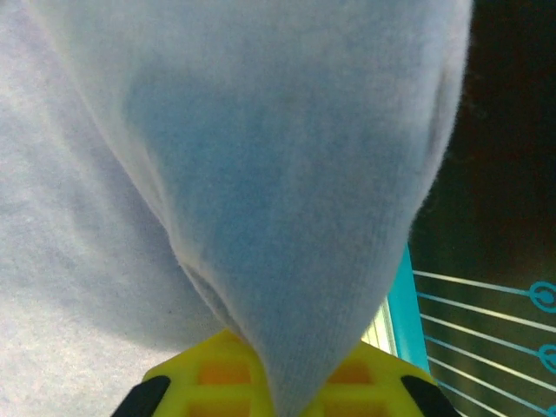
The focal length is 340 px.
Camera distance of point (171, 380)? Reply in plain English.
In this image, the depth of point (171, 380) is roughly 6.2 cm.
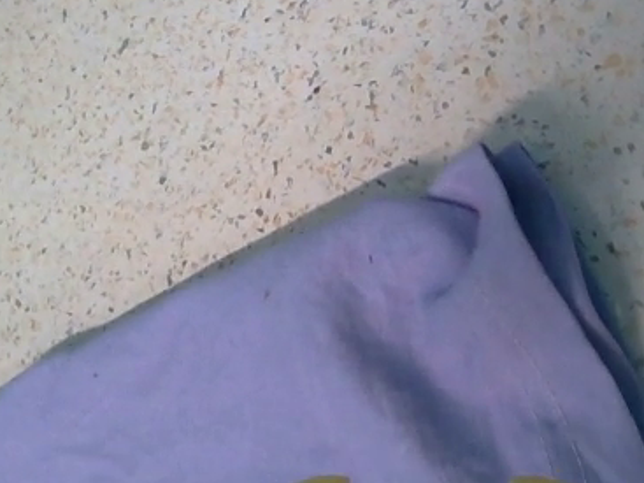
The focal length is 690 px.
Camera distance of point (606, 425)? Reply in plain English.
In this image, the depth of point (606, 425) is roughly 14.4 cm.
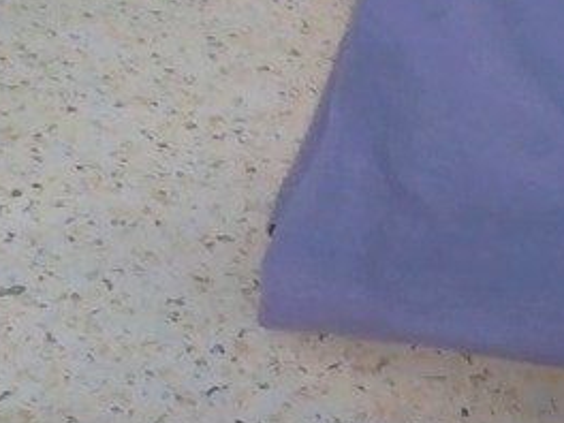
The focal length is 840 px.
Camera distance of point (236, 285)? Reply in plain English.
In this image, the depth of point (236, 285) is roughly 23.7 cm.
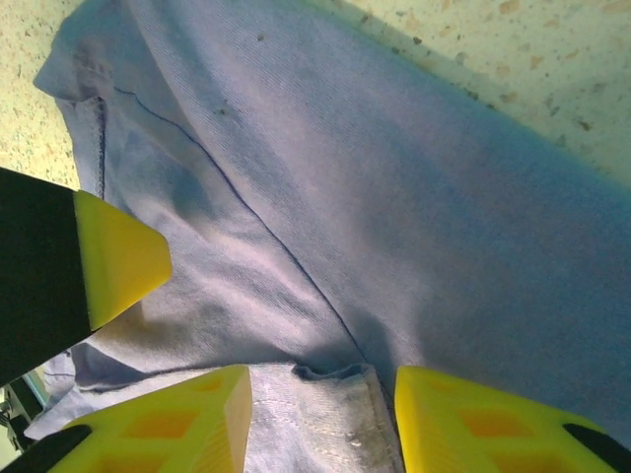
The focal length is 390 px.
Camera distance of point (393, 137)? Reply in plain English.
In this image, the depth of point (393, 137) is roughly 9.3 cm.
